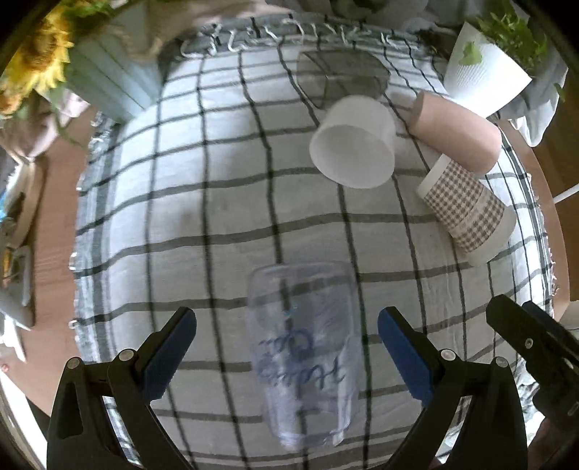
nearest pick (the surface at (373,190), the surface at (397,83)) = the surface at (373,190)
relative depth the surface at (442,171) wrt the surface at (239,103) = -7 centimeters
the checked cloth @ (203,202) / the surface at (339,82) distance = 18 centimeters
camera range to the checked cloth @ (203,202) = 19 centimeters
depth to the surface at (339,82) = 18 centimeters
